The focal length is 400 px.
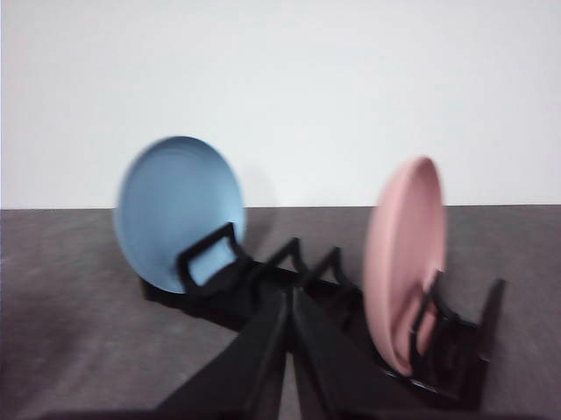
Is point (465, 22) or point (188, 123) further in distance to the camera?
point (188, 123)

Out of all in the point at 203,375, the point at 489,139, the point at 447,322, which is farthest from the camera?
the point at 489,139

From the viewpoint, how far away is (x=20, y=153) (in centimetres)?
78.7

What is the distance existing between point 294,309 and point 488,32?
66.3 cm

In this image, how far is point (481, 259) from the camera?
563 millimetres

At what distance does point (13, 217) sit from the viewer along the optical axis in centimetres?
79.3

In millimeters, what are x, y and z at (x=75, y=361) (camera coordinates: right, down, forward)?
(-228, 165, 428)

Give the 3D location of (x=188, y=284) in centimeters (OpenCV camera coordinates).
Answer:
(-12.1, 9.2, 48.0)

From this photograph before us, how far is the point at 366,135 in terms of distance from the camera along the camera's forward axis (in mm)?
700

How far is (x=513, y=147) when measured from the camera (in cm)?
68.2

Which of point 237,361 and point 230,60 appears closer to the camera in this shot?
point 237,361

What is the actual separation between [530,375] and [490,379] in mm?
39

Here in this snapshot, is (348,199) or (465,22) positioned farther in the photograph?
(348,199)

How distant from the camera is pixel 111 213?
2.579 ft

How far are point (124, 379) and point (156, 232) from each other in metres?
0.168

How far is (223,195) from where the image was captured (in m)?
0.573

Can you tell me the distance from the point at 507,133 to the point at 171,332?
0.612m

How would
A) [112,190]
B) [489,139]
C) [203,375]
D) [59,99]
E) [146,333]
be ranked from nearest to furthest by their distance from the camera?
[203,375] → [146,333] → [489,139] → [59,99] → [112,190]

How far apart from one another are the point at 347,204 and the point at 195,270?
0.348 metres

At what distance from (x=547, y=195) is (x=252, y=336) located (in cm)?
77.6

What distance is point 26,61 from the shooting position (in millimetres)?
714

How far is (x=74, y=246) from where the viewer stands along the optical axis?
0.669 metres

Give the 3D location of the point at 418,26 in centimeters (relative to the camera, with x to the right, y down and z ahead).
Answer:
(20.4, -28.5, 62.3)
